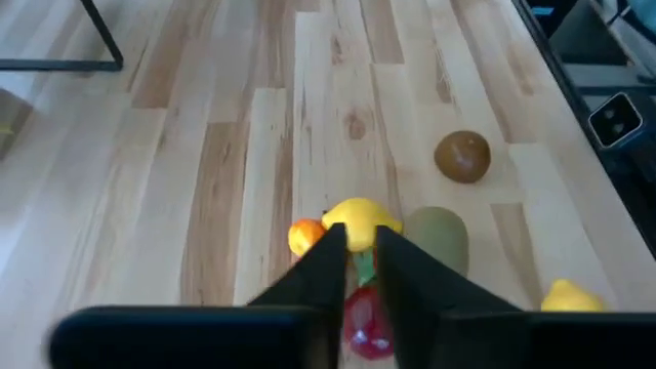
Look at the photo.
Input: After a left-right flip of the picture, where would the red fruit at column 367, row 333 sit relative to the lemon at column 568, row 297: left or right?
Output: Right.
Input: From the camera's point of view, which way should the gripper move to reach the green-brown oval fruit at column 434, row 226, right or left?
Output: Right.
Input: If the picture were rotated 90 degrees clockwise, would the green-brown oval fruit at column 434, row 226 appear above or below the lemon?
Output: Above.
